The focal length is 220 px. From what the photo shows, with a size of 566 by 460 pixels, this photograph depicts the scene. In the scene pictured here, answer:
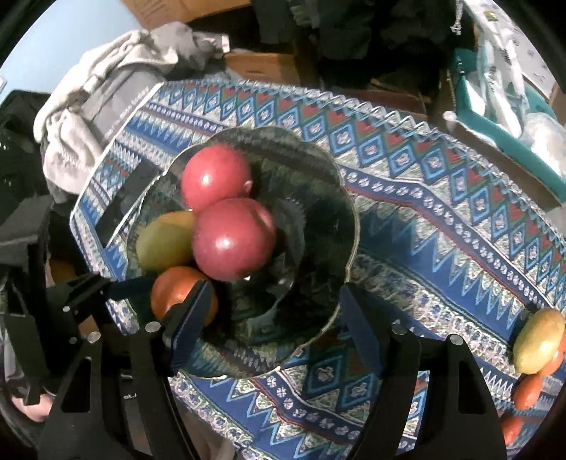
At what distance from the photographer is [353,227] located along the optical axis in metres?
0.143

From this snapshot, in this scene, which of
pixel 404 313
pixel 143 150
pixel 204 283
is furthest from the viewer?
pixel 143 150

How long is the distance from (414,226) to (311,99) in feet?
0.640

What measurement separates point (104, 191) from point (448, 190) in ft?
1.766

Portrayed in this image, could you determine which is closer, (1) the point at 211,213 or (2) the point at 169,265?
(1) the point at 211,213

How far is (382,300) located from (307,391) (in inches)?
3.66

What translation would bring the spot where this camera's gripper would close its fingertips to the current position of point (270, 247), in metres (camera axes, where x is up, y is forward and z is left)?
(0.022, 0.041, 0.004)

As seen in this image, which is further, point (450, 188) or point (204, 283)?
point (450, 188)

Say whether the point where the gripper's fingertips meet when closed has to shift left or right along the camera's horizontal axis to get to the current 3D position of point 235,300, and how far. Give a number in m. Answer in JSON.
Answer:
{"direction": "left", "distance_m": 0.038}

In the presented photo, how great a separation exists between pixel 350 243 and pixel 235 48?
91.1cm

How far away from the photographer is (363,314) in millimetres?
83

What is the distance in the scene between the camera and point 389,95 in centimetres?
48.8

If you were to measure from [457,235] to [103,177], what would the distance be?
569 mm

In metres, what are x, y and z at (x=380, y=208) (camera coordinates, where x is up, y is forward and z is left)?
(0.018, 0.178, -0.095)

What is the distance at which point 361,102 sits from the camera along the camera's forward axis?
215 millimetres

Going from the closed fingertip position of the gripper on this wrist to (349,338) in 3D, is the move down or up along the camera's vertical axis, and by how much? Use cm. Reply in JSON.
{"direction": "down", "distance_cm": 4.7}

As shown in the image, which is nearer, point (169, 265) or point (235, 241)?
point (235, 241)

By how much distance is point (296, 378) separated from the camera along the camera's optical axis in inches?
5.84

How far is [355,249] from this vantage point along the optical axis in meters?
0.137

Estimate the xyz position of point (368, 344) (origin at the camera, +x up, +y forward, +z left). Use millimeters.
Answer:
(-47, 74, -39)

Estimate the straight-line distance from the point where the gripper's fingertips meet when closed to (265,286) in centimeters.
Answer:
7.4

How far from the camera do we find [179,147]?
1.015ft

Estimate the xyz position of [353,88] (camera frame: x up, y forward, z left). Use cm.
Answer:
(42.7, 53.5, -24.3)

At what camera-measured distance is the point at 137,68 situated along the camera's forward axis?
33.6cm

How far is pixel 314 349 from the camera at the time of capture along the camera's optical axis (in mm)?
152

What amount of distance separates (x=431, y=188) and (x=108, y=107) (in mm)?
611

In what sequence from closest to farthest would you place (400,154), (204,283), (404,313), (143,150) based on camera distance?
(204,283), (404,313), (400,154), (143,150)
